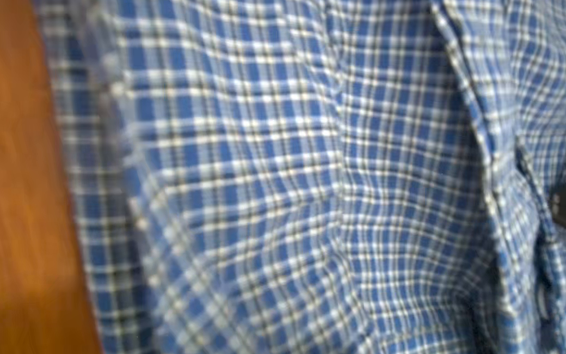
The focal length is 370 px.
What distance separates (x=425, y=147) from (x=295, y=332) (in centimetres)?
6.1

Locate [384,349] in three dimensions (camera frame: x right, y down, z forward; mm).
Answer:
(31, 48, 109)

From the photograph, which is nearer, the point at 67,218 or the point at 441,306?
the point at 67,218

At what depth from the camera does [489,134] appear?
10.1 cm

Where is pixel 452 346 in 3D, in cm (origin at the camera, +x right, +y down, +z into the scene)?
(5.6, 5.3, 11.9)

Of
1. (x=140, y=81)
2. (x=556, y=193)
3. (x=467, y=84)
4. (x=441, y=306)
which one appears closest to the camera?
(x=140, y=81)

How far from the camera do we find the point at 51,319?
77 millimetres

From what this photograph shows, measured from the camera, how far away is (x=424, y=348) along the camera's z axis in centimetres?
11.4

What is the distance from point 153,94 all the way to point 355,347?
0.076 meters

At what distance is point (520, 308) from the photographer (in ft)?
0.371

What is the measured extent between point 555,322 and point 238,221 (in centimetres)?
13.9

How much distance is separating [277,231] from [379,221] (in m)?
0.039

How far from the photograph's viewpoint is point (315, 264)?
0.316 feet

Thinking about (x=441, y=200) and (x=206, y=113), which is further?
(x=441, y=200)

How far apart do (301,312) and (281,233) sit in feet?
0.064

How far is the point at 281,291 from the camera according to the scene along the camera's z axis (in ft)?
0.297

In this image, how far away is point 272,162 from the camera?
89 mm

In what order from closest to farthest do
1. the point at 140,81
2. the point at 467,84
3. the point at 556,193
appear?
the point at 140,81 → the point at 467,84 → the point at 556,193

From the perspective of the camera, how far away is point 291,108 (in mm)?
91

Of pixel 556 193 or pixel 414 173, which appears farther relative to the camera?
pixel 556 193

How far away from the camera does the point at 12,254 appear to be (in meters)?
0.073

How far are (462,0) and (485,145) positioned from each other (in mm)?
37

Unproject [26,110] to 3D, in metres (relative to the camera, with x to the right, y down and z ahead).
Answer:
(-0.050, -0.012, 0.074)
